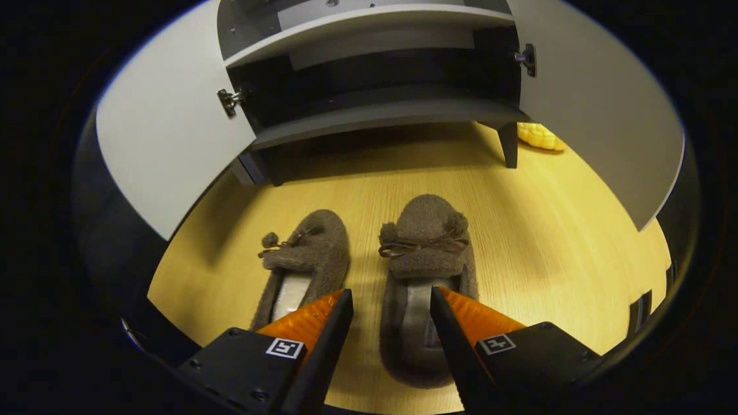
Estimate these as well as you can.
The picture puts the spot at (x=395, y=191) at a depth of 32.9 centimetres.
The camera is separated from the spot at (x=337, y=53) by 41.8 centimetres.
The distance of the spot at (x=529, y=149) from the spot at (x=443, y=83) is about 26.6 centimetres.
